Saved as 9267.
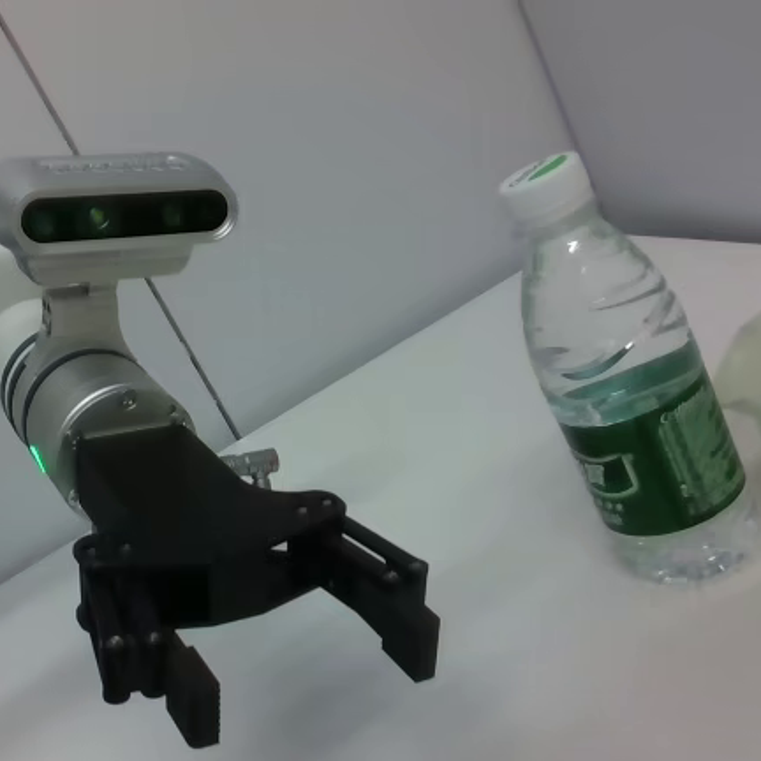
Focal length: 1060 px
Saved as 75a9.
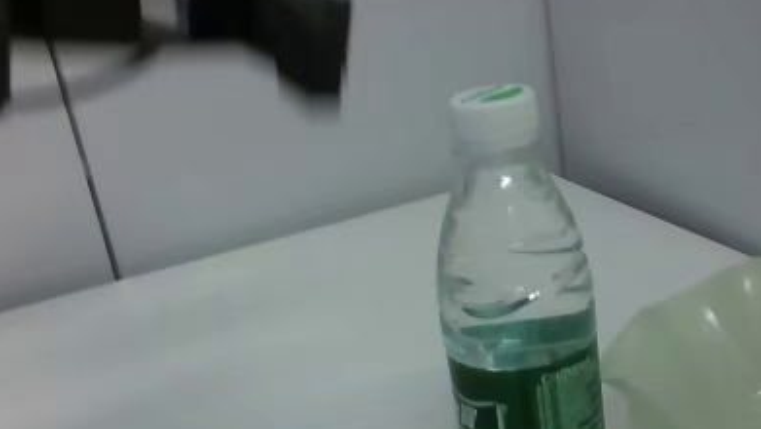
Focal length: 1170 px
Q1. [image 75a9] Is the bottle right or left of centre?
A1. right

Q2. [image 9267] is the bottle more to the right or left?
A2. right

